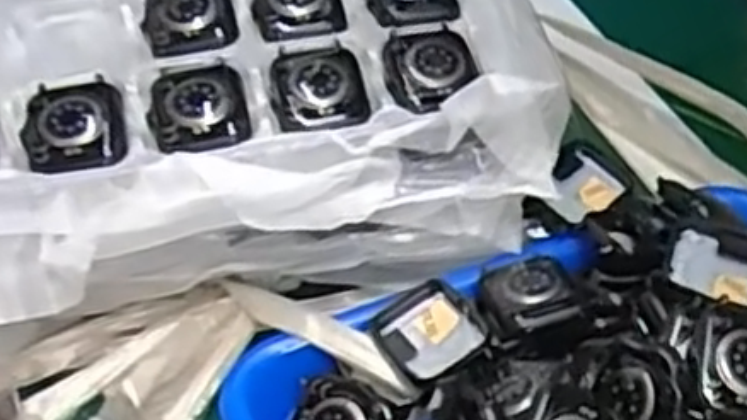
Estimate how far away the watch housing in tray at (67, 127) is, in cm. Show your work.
Endpoints: (19, 133), (126, 133)
Real size ≈ 4.3 cm
Apparent size = 126 - 19 = 107 px
Focal length ≈ 1070 px
Distance from the camera = focal length · real size / apparent size = 1070 · 4.3 / 107 = 43.0 cm
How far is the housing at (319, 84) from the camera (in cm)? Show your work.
Endpoints: (271, 91), (366, 91)
Real size ≈ 4.0 cm
Apparent size = 366 - 271 = 95 px
Distance from the camera = focal length · real size / apparent size = 1070 · 4.0 / 95 = 45.1 cm
